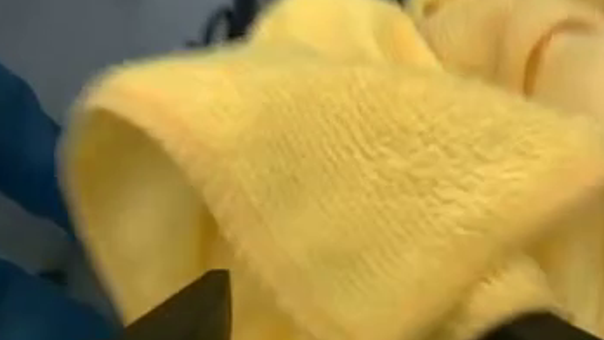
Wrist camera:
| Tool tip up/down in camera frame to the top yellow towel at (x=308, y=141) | up |
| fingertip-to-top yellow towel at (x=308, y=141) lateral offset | left 8 millimetres |
